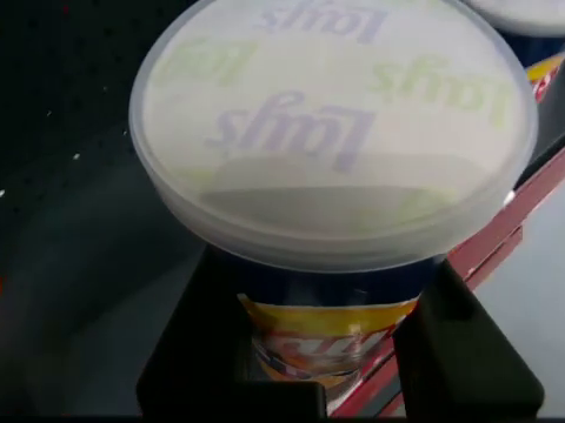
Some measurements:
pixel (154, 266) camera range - 34.5 centimetres
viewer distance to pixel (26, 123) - 35.0 centimetres
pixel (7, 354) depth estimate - 30.2 centimetres
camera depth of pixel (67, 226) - 38.2 centimetres
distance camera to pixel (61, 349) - 30.2 centimetres
